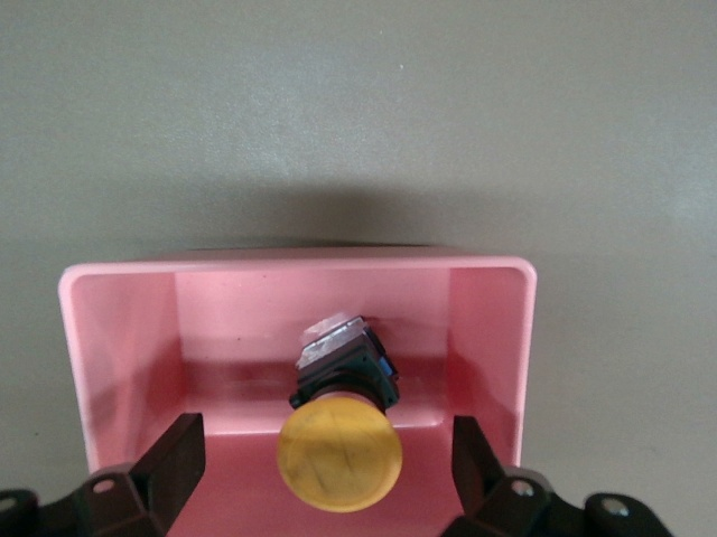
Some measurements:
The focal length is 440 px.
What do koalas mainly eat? Koalas mainly eat eucalyptus leaves.
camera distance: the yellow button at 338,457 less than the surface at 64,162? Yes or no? yes
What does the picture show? A pink bin on a grey surface holds a device with a round yellow top and a black body, with two black gripper fingers at the bottom edge.
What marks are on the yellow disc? It has faint dark smudges and scuffs.
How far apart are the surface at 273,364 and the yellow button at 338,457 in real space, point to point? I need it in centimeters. 8.5 cm
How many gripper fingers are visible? Two gripper fingers are visible.
